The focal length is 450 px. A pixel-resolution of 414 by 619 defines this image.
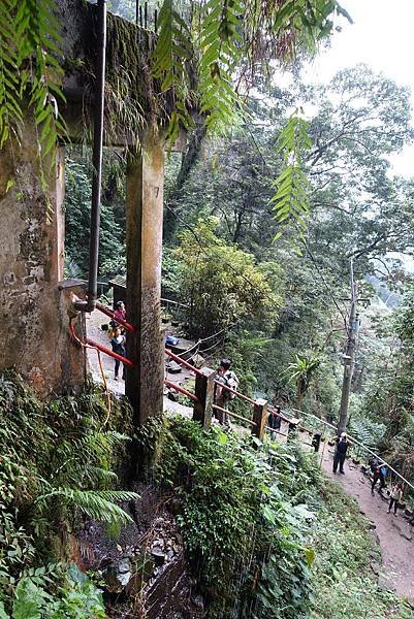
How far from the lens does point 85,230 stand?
13.1 meters

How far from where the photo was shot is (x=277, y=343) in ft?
46.1

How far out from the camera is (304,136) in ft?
4.07

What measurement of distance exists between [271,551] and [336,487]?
18.7 ft

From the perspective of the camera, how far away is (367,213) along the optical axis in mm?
14078

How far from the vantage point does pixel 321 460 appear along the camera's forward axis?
34.5 ft

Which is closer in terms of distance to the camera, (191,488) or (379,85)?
(191,488)

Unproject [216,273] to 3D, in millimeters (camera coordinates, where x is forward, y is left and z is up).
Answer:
(10664, -218, 836)

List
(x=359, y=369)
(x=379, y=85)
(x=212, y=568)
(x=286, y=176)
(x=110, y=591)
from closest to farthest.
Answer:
(x=286, y=176)
(x=110, y=591)
(x=212, y=568)
(x=379, y=85)
(x=359, y=369)

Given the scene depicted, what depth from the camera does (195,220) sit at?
1346 centimetres

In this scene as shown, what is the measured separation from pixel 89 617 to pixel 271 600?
2.48 meters

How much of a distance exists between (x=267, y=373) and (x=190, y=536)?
9533 millimetres

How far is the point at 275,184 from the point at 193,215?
12.5 m

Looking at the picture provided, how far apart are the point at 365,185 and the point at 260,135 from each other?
12.2 feet

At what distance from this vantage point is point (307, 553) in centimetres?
477

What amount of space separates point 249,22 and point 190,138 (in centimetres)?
350

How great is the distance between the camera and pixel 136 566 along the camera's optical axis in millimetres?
3906

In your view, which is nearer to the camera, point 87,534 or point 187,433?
point 87,534

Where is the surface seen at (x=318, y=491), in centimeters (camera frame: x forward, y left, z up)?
(892, -219, -358)

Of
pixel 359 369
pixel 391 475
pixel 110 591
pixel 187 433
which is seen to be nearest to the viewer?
pixel 110 591

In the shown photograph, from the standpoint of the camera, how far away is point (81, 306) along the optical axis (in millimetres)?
3625

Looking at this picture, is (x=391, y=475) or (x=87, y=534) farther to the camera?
(x=391, y=475)

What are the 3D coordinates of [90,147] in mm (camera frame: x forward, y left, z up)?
(3537, 909, 1267)
